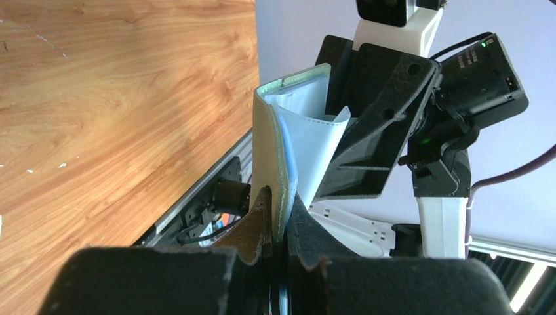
> Hey, which is nearer the camera, the spot at 210,235 or the spot at 71,27?
The spot at 71,27 sits closer.
> Compared with the spot at 198,29, is the spot at 339,247 closer to the camera? (Y/N)
Y
> Please estimate how far the spot at 210,235 lies from the spot at 101,39. [cm]
About 35.7 cm.
> Depth of the spot at 31,260 from the viewer, in cm?
24.7 cm from the camera.
